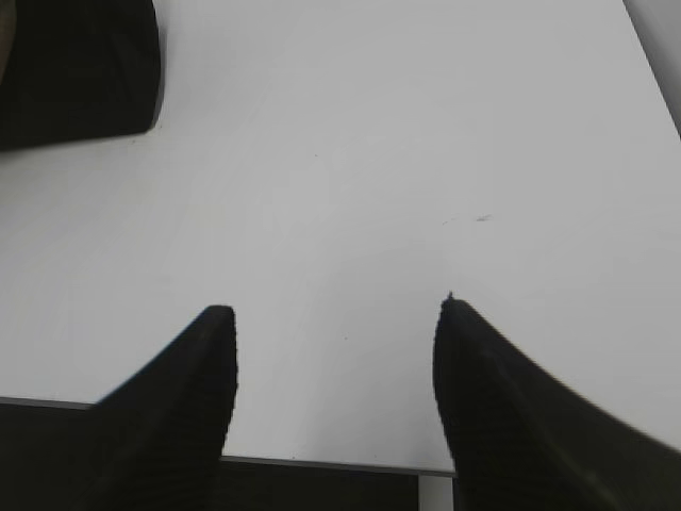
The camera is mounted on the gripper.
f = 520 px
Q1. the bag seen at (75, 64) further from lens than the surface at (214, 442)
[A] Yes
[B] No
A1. A

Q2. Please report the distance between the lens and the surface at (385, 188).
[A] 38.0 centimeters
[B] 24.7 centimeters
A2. A

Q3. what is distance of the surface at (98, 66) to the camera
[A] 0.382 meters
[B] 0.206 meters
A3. A

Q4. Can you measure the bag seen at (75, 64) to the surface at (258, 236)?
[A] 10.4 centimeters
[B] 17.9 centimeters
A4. B

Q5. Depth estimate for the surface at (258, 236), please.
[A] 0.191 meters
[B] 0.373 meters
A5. B

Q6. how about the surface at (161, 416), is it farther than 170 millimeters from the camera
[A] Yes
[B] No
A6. B

